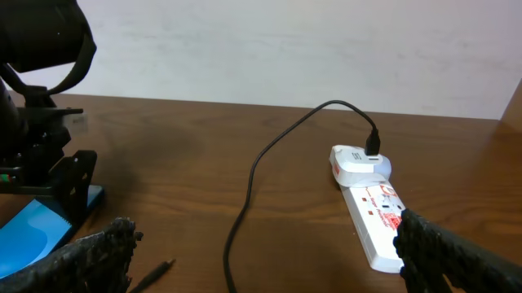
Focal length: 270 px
> What's the lateral misalignment of the white adapter at x=361, y=171 relative to the jaws? Tell me briefly.
13.1 cm right or so.
> How far should the end effector advance along its axis to be level with the white adapter at x=361, y=171? Tell me briefly.
22.5 cm forward.
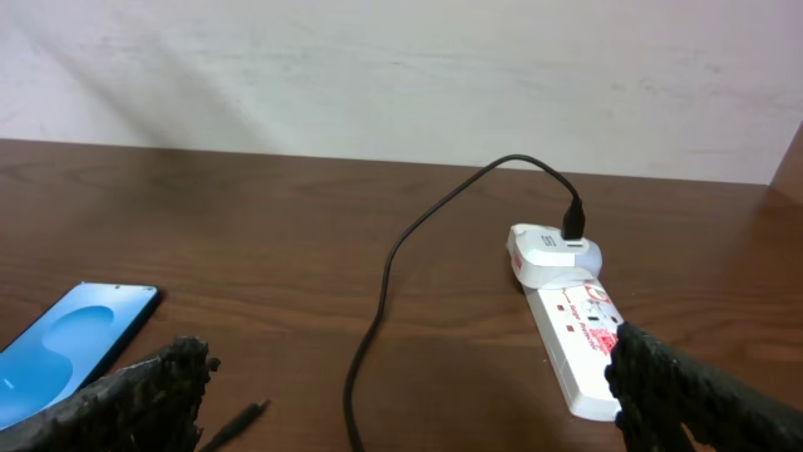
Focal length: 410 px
> What's the lateral misalignment of the white adapter at x=556, y=264 relative to the jaws? Tell me briefly.
13.1 cm right or so.
> How far should the end effector advance along its axis to be level with the phone at x=68, y=347? Tell me briefly.
14.5 cm forward.
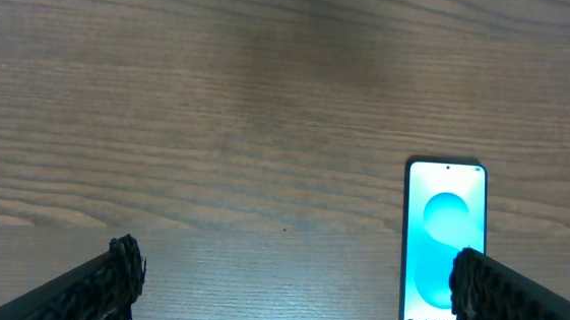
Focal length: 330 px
> What's the lateral misalignment of the phone at x=444, y=213 relative to the jaws? Tell me briefly.
13.3 cm right or so.
> How far should the end effector advance along its axis to be level with the phone at x=444, y=213? Tell me briefly.
17.1 cm forward.
